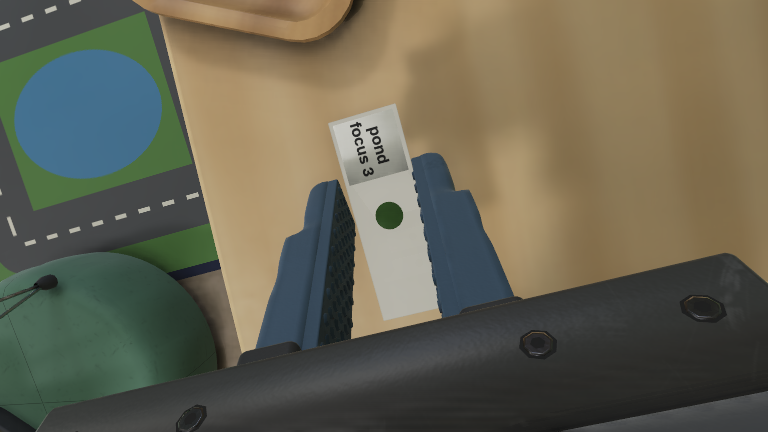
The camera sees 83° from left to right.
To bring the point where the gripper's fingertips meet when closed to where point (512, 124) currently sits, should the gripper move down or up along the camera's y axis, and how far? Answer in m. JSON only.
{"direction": "up", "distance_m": 0.033}

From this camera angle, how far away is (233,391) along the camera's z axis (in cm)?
6.6

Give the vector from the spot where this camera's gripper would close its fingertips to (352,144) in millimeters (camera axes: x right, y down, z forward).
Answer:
(-10, -17, 2)

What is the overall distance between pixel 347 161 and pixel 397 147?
19 millimetres

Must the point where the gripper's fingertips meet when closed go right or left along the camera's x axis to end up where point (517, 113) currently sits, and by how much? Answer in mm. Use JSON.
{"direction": "right", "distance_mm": 61}

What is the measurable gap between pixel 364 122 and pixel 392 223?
0.122ft

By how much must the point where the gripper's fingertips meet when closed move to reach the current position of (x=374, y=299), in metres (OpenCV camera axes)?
(-0.004, 0.049, 0.061)

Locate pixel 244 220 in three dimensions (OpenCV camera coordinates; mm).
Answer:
(-69, 2, 215)

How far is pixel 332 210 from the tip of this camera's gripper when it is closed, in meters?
0.03

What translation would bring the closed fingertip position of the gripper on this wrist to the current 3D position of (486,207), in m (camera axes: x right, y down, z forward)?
(0.048, 0.004, 0.050)

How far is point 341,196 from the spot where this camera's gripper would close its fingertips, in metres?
0.01

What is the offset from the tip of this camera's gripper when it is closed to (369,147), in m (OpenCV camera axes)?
(-0.004, -0.016, 0.002)

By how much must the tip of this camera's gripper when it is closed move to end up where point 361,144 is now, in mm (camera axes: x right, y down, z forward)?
(-7, -17, 2)

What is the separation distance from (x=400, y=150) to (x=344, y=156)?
0.79 inches

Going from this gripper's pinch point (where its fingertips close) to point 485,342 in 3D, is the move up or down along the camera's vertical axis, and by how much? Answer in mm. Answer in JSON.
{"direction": "down", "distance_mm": 26}

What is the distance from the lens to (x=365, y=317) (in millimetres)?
215

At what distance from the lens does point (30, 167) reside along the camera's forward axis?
1.05 meters

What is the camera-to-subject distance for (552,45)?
0.626 feet

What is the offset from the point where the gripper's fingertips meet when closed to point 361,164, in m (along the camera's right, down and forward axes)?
(-0.007, -0.010, 0.003)

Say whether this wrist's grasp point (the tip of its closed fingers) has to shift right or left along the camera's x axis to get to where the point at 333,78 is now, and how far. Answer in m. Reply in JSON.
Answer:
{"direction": "left", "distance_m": 0.023}
